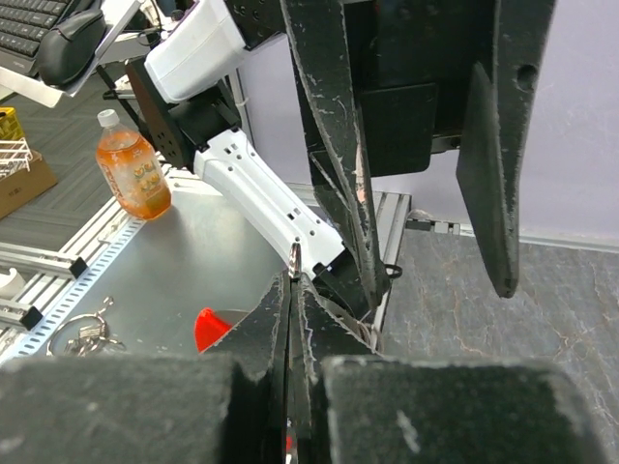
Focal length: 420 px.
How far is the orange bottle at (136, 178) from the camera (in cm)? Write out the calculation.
Actual span ≈ 20.1 cm
Edges: (103, 111), (156, 217)
Span in the image = √((156 − 103)² + (217 − 111)²) = 119 px
Depth = focal length × actual span ÷ span in the image = 420 × 20.1 ÷ 119 = 70.9 cm
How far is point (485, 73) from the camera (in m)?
0.15
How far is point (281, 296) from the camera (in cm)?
11.6
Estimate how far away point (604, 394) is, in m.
0.45
